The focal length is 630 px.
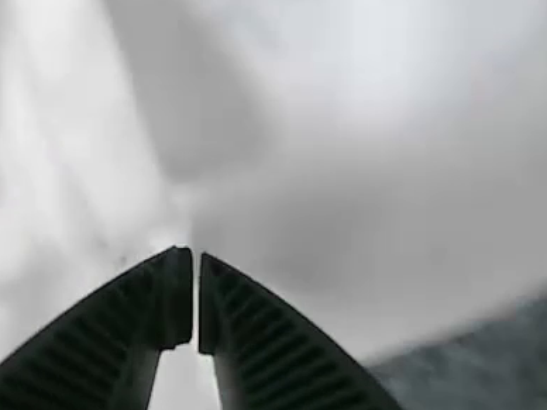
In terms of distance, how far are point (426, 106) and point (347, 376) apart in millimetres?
61

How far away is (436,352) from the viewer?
0.174 m

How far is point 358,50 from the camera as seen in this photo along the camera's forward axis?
125 mm

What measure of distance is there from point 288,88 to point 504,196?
0.054 meters

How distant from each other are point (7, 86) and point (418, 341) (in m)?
0.119

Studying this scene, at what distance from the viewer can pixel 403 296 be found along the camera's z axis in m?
0.163

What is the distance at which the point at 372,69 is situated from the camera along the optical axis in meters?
0.127

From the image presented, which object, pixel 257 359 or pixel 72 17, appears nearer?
pixel 257 359

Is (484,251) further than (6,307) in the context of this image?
No

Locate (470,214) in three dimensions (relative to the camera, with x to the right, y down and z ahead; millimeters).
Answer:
(44, 2, 147)

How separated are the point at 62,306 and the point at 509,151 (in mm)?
120

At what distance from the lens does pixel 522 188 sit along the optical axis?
0.466ft

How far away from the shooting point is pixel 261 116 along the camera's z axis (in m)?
0.135

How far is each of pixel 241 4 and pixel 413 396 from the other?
0.399 feet

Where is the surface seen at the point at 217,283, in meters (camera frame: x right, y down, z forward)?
(-0.011, 0.015, 0.123)

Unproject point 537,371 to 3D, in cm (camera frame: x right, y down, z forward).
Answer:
(7.0, 4.4, 17.6)

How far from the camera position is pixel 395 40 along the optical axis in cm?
12.4

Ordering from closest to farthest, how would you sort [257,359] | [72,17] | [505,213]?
1. [257,359]
2. [72,17]
3. [505,213]

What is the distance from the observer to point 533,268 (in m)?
0.155

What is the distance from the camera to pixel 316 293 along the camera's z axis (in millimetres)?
164

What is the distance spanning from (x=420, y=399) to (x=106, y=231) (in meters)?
0.100

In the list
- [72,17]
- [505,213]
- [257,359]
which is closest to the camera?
[257,359]

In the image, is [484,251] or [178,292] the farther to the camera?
[484,251]
